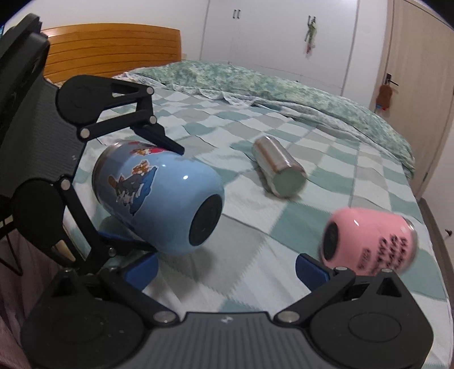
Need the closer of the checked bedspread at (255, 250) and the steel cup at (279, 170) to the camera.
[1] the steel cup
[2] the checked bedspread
[2]
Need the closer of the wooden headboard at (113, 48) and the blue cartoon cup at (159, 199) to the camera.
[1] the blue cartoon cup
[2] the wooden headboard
[1]
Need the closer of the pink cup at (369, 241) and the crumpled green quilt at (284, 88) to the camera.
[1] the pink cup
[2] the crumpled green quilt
[1]
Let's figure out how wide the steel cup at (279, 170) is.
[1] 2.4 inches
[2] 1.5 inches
[1]
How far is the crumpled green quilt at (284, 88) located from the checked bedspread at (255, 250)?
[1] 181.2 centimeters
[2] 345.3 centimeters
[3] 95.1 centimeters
[3]
